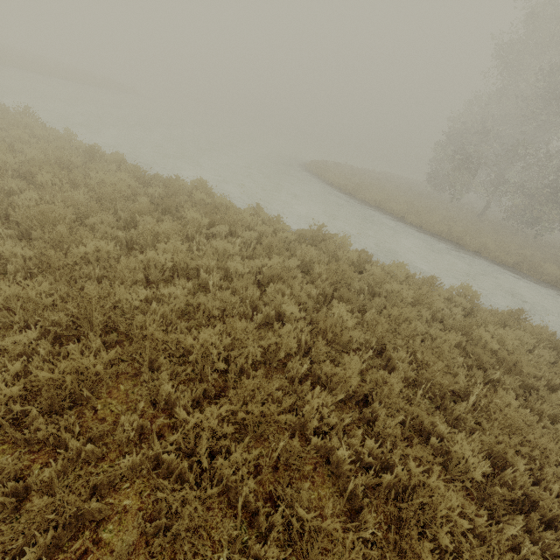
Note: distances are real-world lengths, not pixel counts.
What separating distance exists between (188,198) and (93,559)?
26.0 ft

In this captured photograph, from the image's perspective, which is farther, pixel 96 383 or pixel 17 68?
pixel 17 68

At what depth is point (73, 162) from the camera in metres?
7.78

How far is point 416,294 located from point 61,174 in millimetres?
8678

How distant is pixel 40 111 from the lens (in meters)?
15.0

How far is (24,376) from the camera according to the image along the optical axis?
9.72 ft

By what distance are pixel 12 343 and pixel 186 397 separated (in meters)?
1.98

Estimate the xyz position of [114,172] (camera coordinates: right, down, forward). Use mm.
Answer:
(-4923, -3182, 8312)

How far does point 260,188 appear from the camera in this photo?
14.2 metres

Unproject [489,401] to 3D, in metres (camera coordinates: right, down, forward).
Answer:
(3.11, 1.80, 4.16)

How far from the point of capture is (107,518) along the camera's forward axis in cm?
230

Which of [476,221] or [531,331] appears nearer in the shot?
[531,331]

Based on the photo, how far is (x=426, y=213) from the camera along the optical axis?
738 inches

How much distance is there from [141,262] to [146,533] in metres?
4.04

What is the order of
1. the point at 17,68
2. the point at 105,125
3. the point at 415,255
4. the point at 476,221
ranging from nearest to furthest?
the point at 415,255, the point at 105,125, the point at 476,221, the point at 17,68

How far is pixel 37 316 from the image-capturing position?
3.47m

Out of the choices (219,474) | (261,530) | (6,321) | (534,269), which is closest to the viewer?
(261,530)

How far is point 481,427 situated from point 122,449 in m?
4.68

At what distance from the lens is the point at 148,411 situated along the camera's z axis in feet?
10.0

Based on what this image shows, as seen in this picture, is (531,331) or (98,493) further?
(531,331)

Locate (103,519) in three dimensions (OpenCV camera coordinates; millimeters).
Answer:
(-1440, 1955, 2287)

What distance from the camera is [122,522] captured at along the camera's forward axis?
230cm

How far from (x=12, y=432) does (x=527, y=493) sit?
5.44 metres
